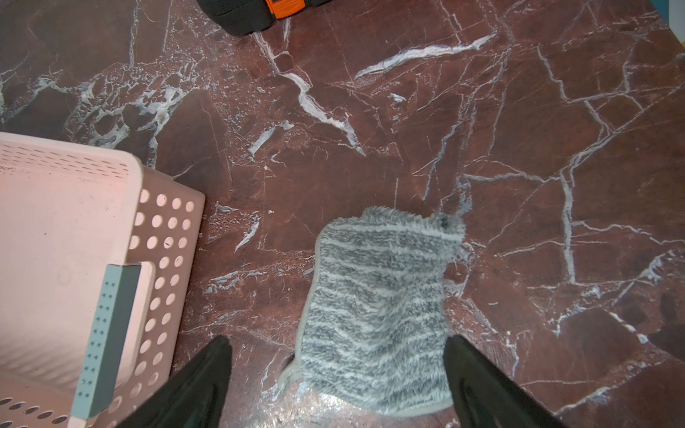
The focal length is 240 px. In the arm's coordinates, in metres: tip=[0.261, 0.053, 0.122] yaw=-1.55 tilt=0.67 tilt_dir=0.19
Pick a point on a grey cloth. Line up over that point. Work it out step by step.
Grey cloth: pixel (379, 297)
Spot straight below the gripper: (352, 309)
Error right in the picture ~ 0.018 m
Error up in the picture ~ 0.011 m
Picture right, in the arm's axes = (cos(yaw), sin(yaw)) = (cos(-1.55), sin(-1.55)) = (0.021, -1.000)
Picture up, in the arm's axes = (-sin(yaw), cos(yaw)) = (1.000, 0.021)
Move = error right * picture right + error up * picture up = 0.018 * (0.021, -1.000) + 0.011 * (1.000, 0.021) = (0.011, -0.018) m
Goal = tip + move = (0.261, 0.053) + (0.011, -0.018) = (0.272, 0.035) m
Distance to move = sqrt(0.011**2 + (-0.018)**2) = 0.021 m
Lined up before the move (within 0.02 m)? 0.021 >= 0.02, so no
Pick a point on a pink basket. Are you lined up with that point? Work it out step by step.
Pink basket: pixel (163, 259)
Spot straight below the gripper: (352, 309)
Error right in the picture ~ -0.144 m
Error up in the picture ~ 0.032 m
Picture right, in the arm's axes = (cos(yaw), sin(yaw)) = (cos(-1.55), sin(-1.55)) = (0.021, -1.000)
Picture up, in the arm's axes = (-sin(yaw), cos(yaw)) = (1.000, 0.021)
Move = error right * picture right + error up * picture up = -0.144 * (0.021, -1.000) + 0.032 * (1.000, 0.021) = (0.029, 0.145) m
Goal = tip + move = (0.261, 0.053) + (0.029, 0.145) = (0.290, 0.198) m
Distance to move = sqrt(0.029**2 + 0.145**2) = 0.148 m
Lined up (within 0.02 m)? 0.148 >= 0.02, so no
